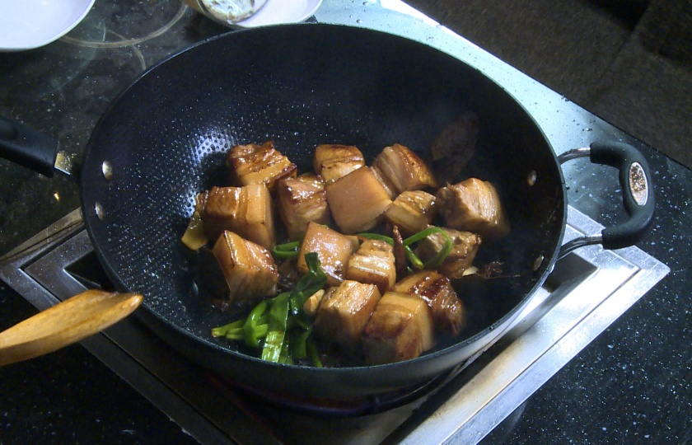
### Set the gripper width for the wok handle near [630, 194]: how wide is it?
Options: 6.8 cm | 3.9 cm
6.8 cm

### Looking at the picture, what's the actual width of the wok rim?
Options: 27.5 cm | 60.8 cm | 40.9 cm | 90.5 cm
27.5 cm

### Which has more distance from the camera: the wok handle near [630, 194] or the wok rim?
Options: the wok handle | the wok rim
the wok handle

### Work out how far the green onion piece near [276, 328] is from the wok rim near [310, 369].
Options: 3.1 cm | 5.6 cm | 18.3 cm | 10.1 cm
10.1 cm

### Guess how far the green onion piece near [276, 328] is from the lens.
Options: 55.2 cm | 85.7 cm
55.2 cm

